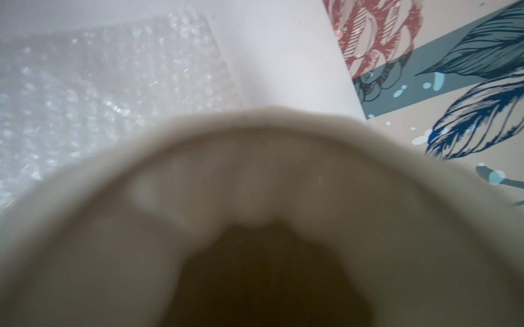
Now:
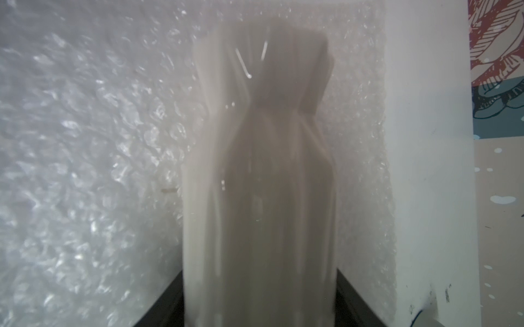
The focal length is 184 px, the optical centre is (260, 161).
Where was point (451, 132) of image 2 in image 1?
[340, 117]
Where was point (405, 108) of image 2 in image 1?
[283, 108]
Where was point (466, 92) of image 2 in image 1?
[347, 83]
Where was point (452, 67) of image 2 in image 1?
[326, 66]
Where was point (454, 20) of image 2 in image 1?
[318, 30]
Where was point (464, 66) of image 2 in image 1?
[339, 63]
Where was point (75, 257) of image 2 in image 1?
out of view
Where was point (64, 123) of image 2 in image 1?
out of view
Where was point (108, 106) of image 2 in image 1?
out of view
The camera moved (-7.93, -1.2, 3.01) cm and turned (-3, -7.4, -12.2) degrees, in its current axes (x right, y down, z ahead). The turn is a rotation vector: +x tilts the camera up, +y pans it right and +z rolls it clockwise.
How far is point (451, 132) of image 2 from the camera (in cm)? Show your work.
Match in image 1: (340, 117)
Lens distortion: small
Corrected for the turn = (340, 117) rotated by (3, 7.4, 12.2) degrees = (381, 125)
Parallax in x = 381 - 451 = -70 px
Pixels from centre = 381 - 260 = 121 px
Depth = (focal length * move right - pixels from centre * move ahead) / parallax = (184 * (-7.93) - 121 * 3.01) / (-70) = (-1459.12 - 364.21) / (-70) = -1823.33 / (-70) = 26.0 cm
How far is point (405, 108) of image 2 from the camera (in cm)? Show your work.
Match in image 1: (283, 108)
Lens distortion: small
Corrected for the turn = (283, 108) rotated by (3, 7.4, 12.2) degrees = (320, 105)
Parallax in x = 320 - 405 = -85 px
Pixels from centre = 320 - 260 = 60 px
Depth = (focal length * move right - pixels from centre * move ahead) / parallax = (184 * (-7.93) - 60 * 3.01) / (-85) = (-1459.12 - 180.6) / (-85) = -1639.72 / (-85) = 19.3 cm
